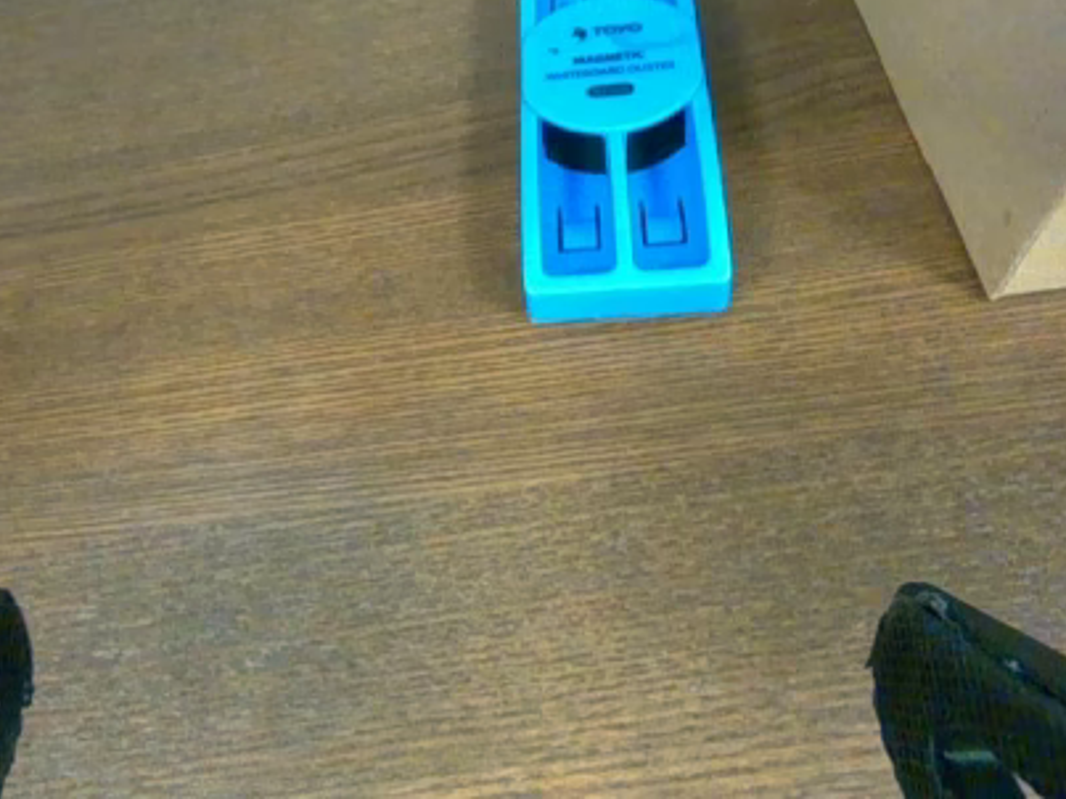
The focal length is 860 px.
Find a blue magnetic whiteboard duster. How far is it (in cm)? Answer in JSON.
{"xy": [625, 212], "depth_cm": 22.2}
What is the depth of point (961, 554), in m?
0.188
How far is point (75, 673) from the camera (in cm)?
20.7
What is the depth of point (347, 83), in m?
0.294
